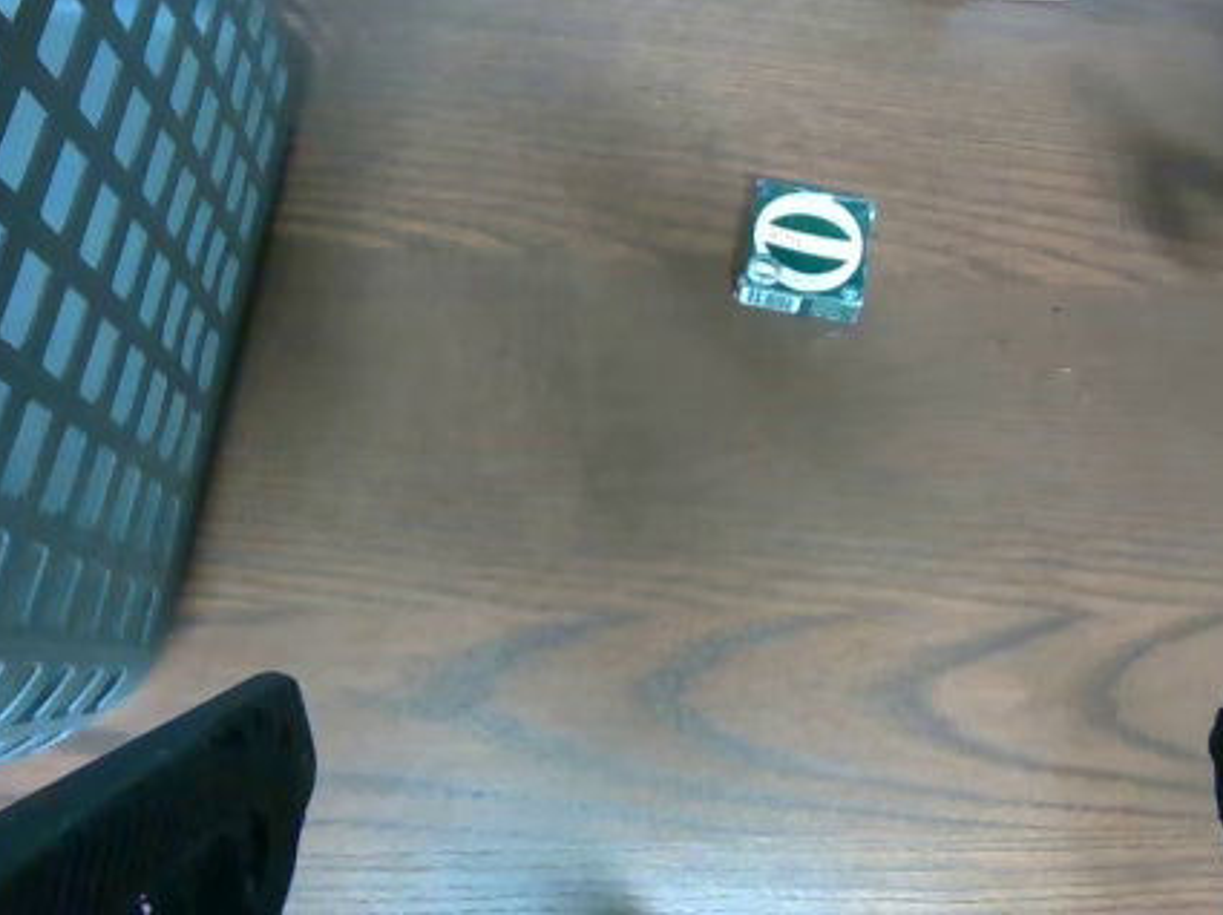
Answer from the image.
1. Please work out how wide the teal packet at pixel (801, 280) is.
~6.1 cm
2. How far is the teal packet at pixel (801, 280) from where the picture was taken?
~47.5 cm
